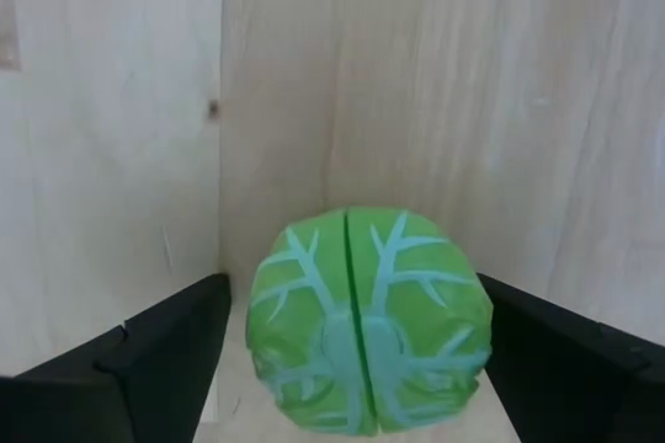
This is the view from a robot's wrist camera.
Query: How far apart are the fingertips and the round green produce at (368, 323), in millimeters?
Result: 33
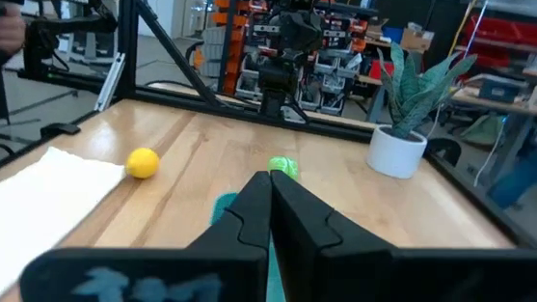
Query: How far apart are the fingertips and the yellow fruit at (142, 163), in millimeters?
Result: 322
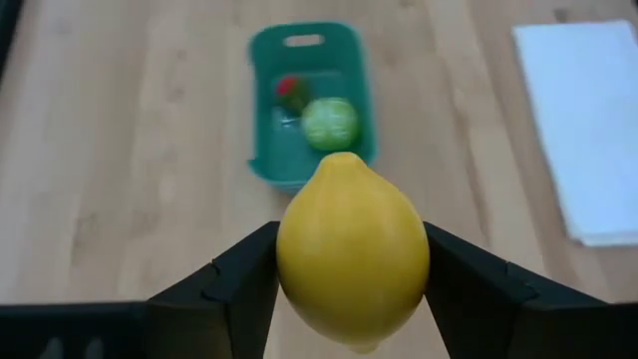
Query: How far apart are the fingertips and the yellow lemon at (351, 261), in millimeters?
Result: 28
